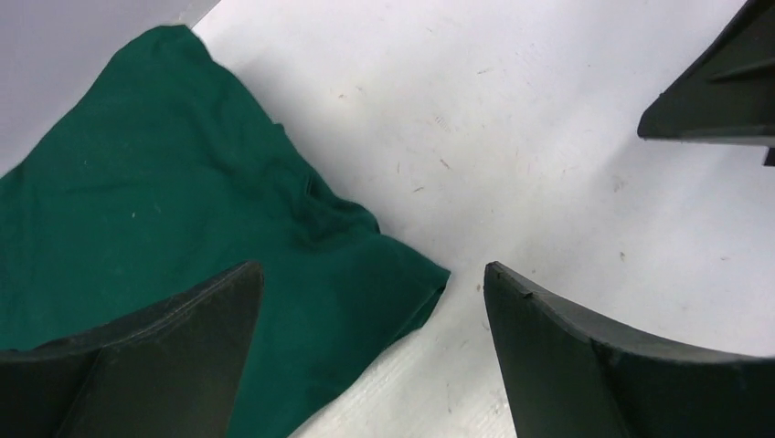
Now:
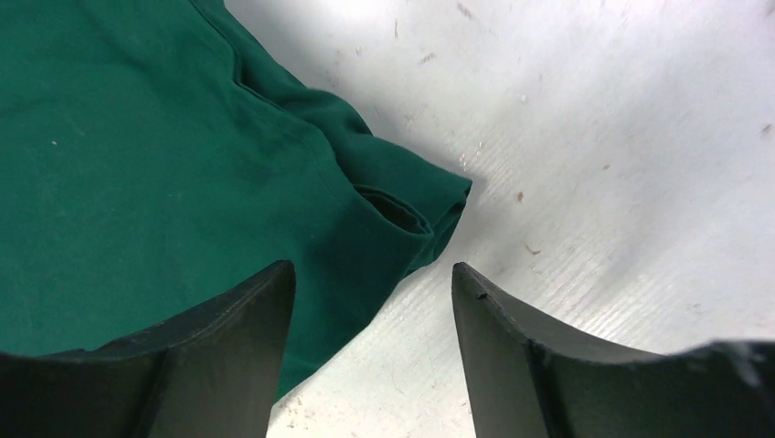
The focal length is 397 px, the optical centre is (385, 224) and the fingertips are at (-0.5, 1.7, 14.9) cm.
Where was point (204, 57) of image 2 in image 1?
[284, 173]
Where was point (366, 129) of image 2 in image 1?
[379, 230]
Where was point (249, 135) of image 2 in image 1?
[303, 225]
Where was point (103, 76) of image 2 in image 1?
[193, 173]
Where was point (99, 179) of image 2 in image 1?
[161, 246]
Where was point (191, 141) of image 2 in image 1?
[252, 226]
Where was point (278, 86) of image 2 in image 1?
[334, 197]
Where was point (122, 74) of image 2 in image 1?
[208, 174]
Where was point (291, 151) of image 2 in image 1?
[336, 237]
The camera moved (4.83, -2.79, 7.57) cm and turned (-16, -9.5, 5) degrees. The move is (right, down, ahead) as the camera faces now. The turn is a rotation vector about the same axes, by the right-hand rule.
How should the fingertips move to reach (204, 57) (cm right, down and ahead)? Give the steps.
Same point in image 1: (284, 173)
Lens distortion: small
Corrected for the turn = (284, 173) rotated by (16, 9.5, -5) degrees = (338, 63)
Parallax in x = 338 − 204 = 134 px
Pixels from centre = 338 − 385 = -47 px
Depth = (focal length × move right − pixels from centre × move ahead) / parallax = (397 × 4.83 − (-47) × 7.57) / 134 = (1917.51 − (-355.79)) / 134 = 2273.3 / 134 = 17.0 cm
Right of the camera = (x − centre x) × depth / focal length = (204 − 385) × 17.0 / 397 = -7.8 cm
Down from the camera = (y − centre y) × depth / focal length = (57 − 224) × 17.0 / 397 = -7.2 cm
From the fingertips = (right, down, depth) − fingertips = (-7.8, -7.2, 17.0) − (-0.5, 1.7, 14.9) = (-7.3, -8.9, 2.1) cm
Would closing now pinch that exact spot? no
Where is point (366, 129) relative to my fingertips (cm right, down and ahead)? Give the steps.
Same point in image 1: (379, 230)
Lens distortion: small
Corrected for the turn = (379, 230) rotated by (16, 9.5, -5) degrees = (442, 113)
Parallax in x = 442 − 366 = 76 px
Pixels from centre = 442 − 385 = 57 px
Depth = (focal length × move right − pixels from centre × move ahead) / parallax = (397 × 4.83 − 57 × 7.57) / 76 = (1917.51 − 431.49) / 76 = 1486.02 / 76 = 19.6 cm
Right of the camera = (x − centre x) × depth / focal length = (366 − 385) × 19.6 / 397 = -0.9 cm
Down from the camera = (y − centre y) × depth / focal length = (129 − 224) × 19.6 / 397 = -4.7 cm
From the fingertips = (right, down, depth) − fingertips = (-0.9, -4.7, 19.6) − (-0.5, 1.7, 14.9) = (-0.4, -6.4, 4.7) cm
Would closing now pinch that exact spot? no
